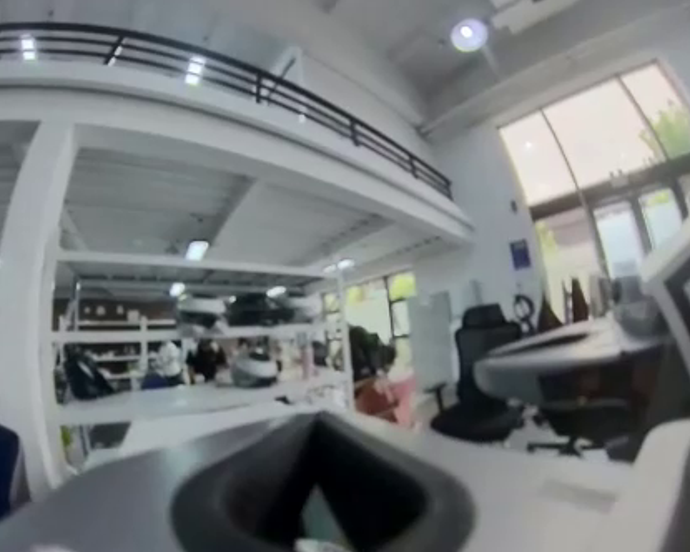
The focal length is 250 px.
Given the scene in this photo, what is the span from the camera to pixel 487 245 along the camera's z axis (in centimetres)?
385.9

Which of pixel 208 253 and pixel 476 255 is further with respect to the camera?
pixel 476 255

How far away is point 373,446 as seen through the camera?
0.077 meters

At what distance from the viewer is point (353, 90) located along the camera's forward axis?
3625 mm

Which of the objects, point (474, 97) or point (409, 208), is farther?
point (474, 97)

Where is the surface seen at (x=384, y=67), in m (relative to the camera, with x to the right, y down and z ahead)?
(0.797, -3.665, 3.758)

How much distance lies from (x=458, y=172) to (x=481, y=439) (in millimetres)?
4405

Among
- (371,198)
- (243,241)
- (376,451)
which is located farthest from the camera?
(243,241)

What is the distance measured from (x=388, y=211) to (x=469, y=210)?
2.257 meters

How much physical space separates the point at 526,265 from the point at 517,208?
2.866 ft

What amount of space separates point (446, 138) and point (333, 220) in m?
3.426

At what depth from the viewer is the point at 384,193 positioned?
8.711ft

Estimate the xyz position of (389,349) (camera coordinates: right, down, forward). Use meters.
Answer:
(0.529, 0.849, 2.830)

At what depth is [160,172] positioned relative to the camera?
62.29 inches

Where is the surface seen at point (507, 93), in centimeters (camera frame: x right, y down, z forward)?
(278.6, -302.8, 339.9)

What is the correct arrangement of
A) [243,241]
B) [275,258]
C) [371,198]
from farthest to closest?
[275,258] → [243,241] → [371,198]

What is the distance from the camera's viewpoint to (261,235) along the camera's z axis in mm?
2842

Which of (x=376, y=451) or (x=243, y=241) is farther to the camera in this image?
(x=243, y=241)

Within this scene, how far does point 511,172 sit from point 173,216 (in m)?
4.761

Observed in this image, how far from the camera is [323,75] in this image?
10.739 ft

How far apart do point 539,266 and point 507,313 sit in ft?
2.680

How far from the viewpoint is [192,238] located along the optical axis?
2.679 metres

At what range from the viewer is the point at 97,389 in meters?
0.993
